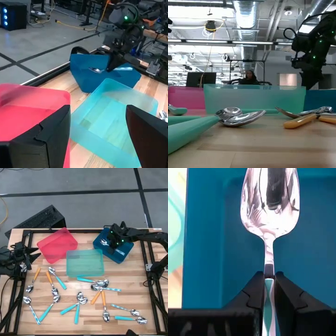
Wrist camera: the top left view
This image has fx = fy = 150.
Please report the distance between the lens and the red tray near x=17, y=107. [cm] Approx. 41.8cm
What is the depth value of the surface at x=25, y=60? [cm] Approx. 227.3cm
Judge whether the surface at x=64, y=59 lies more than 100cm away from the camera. Yes
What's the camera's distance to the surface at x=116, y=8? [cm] Approx. 48.4cm
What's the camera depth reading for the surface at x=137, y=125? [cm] Approx. 8.7cm
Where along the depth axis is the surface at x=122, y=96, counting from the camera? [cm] Approx. 52.9cm
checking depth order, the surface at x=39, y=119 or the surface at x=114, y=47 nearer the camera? The surface at x=39, y=119
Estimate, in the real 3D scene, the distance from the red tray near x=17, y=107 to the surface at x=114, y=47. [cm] Approx. 37.3cm
